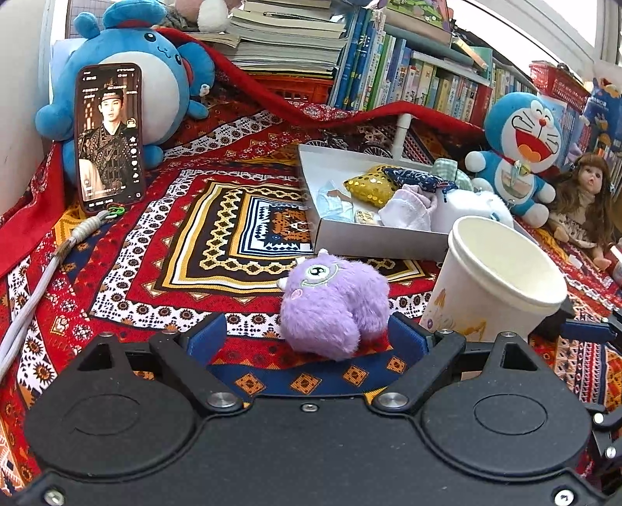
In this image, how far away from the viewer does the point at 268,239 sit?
0.261m

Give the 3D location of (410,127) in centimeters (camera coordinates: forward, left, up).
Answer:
(53.9, -20.8, 24.2)

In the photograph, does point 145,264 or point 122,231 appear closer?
point 145,264

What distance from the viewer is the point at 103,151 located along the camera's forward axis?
241 mm

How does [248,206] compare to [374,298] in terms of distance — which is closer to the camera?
[374,298]

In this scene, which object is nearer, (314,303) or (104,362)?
(104,362)

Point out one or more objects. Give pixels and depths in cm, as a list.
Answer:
- purple plush (334,306): 15.2 cm
- white tray (372,236): 25.0 cm

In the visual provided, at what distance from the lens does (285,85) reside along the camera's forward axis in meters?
0.428

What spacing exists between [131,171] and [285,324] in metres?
0.248

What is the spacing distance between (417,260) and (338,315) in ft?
0.519

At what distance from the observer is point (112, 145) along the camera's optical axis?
24.7 centimetres

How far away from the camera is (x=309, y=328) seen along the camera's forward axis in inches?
5.83

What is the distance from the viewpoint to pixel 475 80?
48.3 cm

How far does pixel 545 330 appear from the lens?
0.205 m

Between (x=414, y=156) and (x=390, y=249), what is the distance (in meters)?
0.387

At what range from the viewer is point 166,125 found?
340 mm

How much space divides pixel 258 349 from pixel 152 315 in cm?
7.6

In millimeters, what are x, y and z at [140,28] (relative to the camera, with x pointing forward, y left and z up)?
(252, 222, 285)
